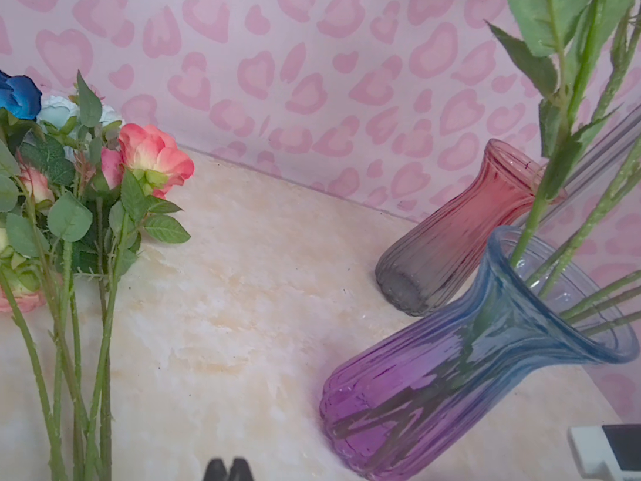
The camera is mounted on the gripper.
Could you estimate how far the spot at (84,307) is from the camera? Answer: Roughly 32.0cm.
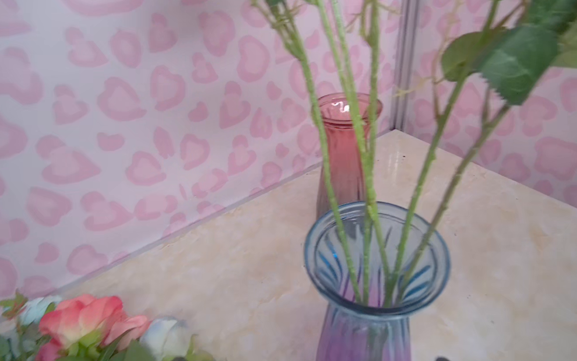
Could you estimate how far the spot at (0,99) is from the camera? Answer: Roughly 41.1cm.
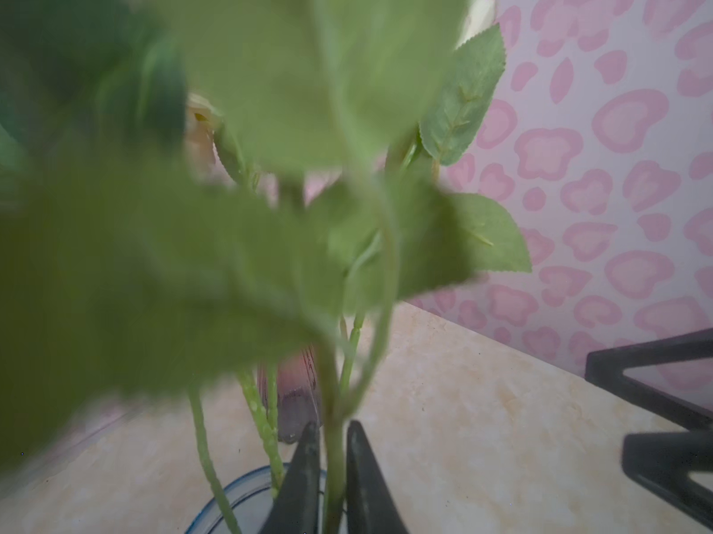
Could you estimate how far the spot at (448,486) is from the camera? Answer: Roughly 37.1cm.
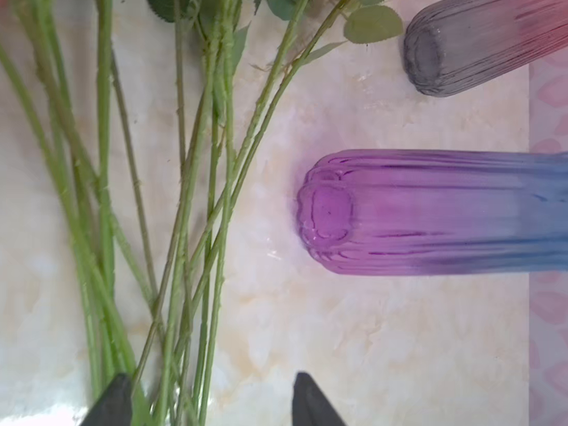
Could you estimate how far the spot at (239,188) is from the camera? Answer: Roughly 27.1cm.
